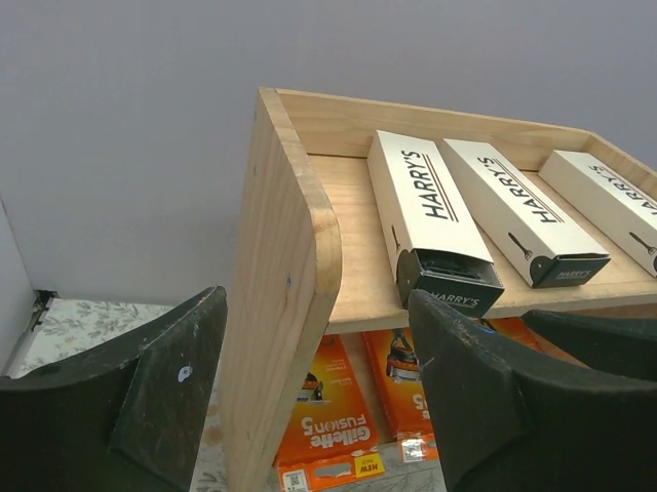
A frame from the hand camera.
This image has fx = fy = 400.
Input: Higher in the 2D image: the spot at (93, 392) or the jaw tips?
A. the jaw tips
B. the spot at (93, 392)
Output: A
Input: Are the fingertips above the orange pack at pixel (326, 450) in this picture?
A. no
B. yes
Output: B
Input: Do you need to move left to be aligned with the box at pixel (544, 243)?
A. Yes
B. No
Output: B
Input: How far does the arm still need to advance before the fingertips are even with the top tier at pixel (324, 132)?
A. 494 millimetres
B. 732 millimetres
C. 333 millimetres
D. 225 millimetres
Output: D
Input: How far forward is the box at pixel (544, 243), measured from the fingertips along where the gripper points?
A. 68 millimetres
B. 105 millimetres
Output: B
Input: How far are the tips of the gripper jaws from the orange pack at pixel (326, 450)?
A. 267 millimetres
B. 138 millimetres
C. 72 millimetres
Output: A
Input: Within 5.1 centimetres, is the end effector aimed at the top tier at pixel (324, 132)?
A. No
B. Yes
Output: A
